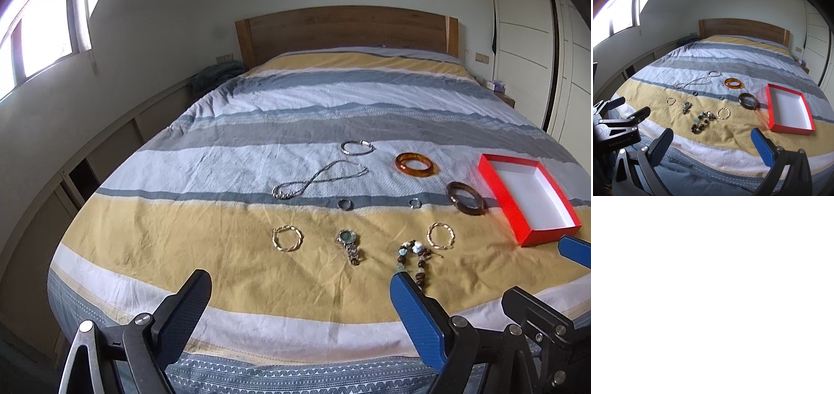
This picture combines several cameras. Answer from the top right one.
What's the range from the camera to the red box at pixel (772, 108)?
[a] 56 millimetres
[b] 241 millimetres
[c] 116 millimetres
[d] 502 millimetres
b

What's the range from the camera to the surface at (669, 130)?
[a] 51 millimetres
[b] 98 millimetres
b

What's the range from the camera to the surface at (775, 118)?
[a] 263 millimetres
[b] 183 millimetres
a

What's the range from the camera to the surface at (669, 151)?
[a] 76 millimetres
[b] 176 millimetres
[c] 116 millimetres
b

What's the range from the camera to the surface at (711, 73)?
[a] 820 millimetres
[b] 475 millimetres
b

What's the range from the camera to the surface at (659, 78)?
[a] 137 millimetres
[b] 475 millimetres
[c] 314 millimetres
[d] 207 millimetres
b

